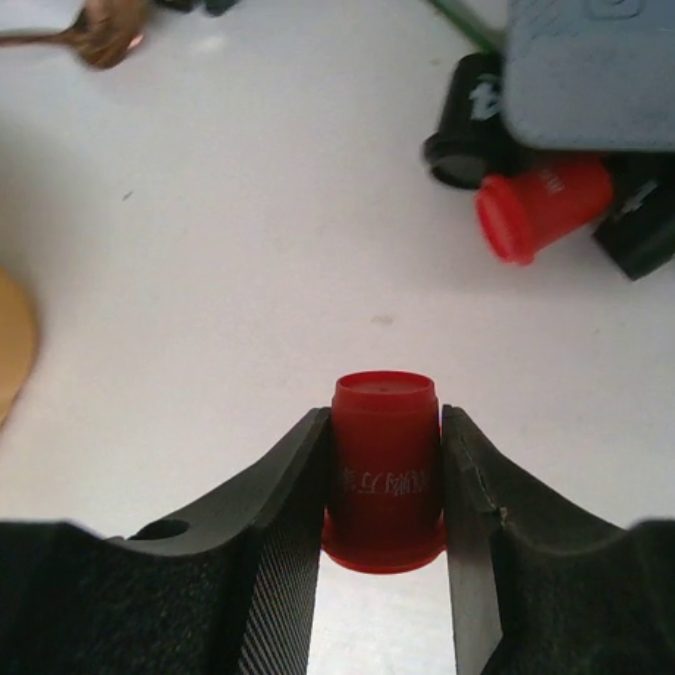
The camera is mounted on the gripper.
Query: Distance of the small red cylinder at (537, 206) from the lens? A rough figure will do.
Result: 20 centimeters
Query: Report the longest visible dimension of the small red cylinder at (537, 206). A rough figure will do.
Result: 5 centimeters
Query: Measured side to side, is the small red cylinder at (537, 206) larger than 4 centimeters? (yes/no)
Result: no
